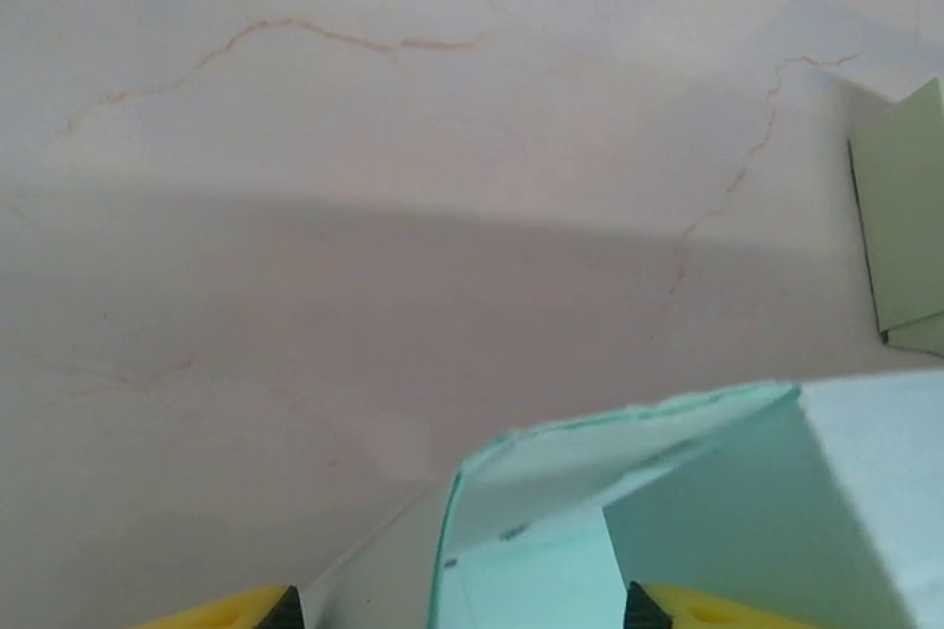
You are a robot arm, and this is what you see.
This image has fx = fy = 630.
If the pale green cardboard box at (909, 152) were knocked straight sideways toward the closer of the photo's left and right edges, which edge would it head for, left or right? right
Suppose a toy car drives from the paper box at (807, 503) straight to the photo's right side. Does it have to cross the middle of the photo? no
